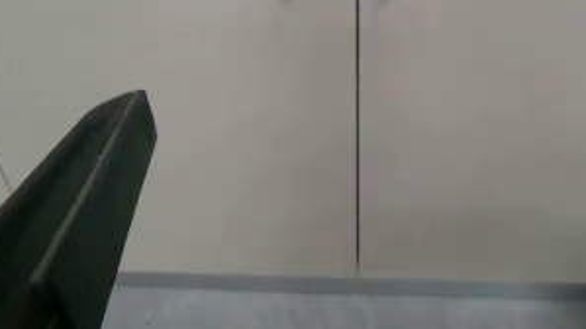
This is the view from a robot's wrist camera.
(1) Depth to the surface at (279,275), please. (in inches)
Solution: 31.9 inches.
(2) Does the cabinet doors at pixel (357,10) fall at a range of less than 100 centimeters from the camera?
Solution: Yep.
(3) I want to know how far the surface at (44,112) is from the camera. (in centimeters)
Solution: 65.6 centimeters.
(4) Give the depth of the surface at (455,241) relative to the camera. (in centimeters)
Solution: 74.1 centimeters.
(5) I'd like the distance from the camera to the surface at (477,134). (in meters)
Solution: 0.619 meters.
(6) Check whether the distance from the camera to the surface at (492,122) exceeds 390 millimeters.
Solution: Yep.
